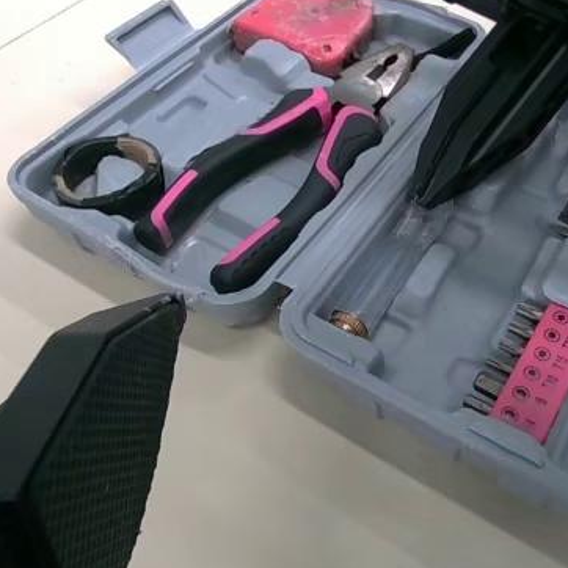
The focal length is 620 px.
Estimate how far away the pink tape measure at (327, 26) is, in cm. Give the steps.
Real size ≈ 6.2 cm
Endpoints: (253, 6), (369, 38)
Apparent size = sqrt((369 - 253)^2 + (38 - 6)^2) = 120 px
Depth = focal length * real size / apparent size = 620 * 6.2 / 120 = 32.0 cm
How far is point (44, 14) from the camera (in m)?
0.367
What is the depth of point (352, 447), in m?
0.185
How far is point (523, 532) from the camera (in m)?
0.167
